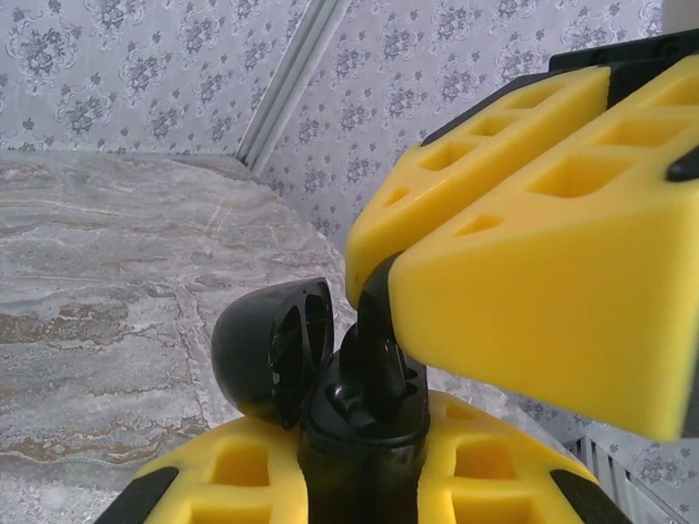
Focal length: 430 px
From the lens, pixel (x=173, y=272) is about 43 cm away.
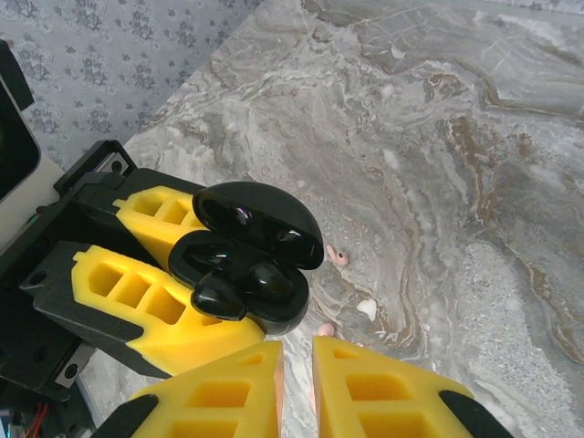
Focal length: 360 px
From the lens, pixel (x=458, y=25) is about 48 cm away.
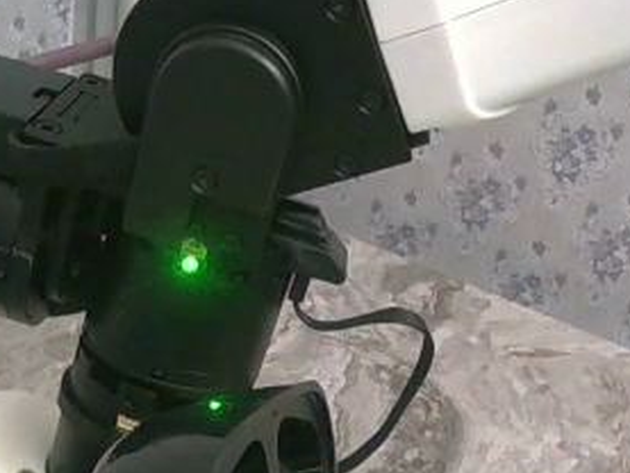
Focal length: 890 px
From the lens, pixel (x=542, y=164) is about 72 cm away.
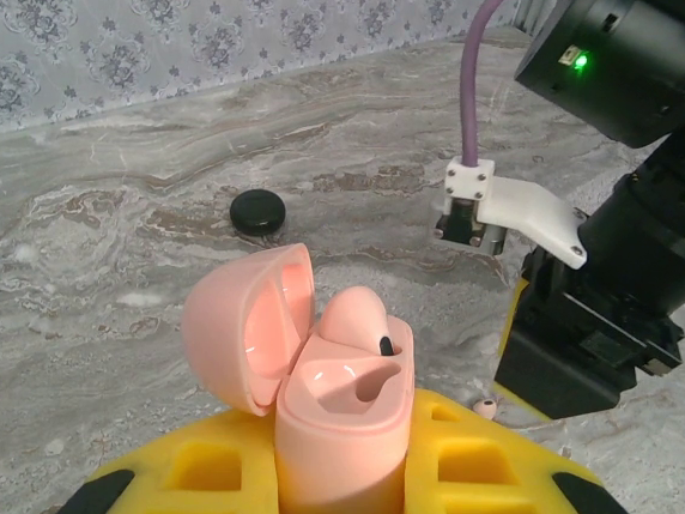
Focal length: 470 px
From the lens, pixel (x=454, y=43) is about 70 cm away.
